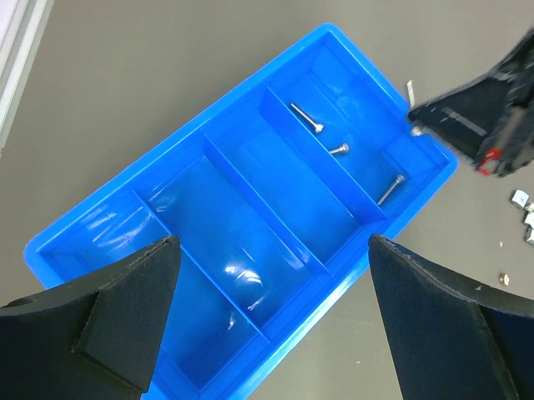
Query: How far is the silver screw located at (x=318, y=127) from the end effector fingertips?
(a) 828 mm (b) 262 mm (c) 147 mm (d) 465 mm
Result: b
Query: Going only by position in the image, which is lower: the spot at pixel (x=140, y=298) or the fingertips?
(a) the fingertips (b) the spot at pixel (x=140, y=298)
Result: b
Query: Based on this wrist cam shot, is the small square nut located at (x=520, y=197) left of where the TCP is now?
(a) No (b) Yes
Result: a
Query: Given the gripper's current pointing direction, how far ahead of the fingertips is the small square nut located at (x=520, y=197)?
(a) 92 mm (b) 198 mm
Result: b
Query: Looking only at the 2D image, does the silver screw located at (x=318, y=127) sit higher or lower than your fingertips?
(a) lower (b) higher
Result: b
